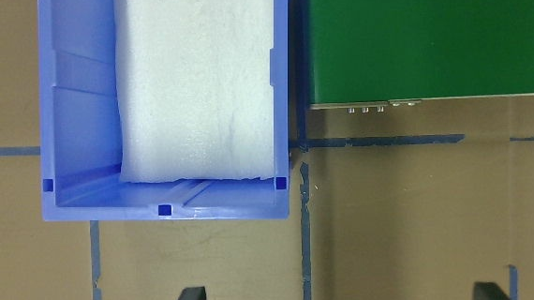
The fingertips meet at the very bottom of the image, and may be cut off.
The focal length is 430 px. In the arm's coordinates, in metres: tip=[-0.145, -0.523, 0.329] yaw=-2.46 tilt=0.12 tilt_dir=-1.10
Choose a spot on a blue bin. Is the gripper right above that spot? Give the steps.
Blue bin: pixel (81, 188)
Going straight down, the gripper lands at: (308, 191)
Gap right in the image ≈ -0.208 m
Gap up in the image ≈ 0.018 m
Image right, in the arm's axes = (cos(yaw), sin(yaw)) = (cos(-2.46), sin(-2.46)) = (-0.777, -0.630)
Image up, in the arm's axes = (-sin(yaw), cos(yaw)) = (0.630, -0.777)
Move = gap right × image right + gap up × image up = -0.208 × (-0.777, -0.630) + 0.018 × (0.630, -0.777) = (0.173, 0.117) m
Goal = tip + move = (-0.145, -0.523) + (0.173, 0.117) = (0.028, -0.406) m
Distance to move = √(0.173² + 0.117²) = 0.209 m
Lined up (within 0.02 m)? 0.209 ≥ 0.02, so no
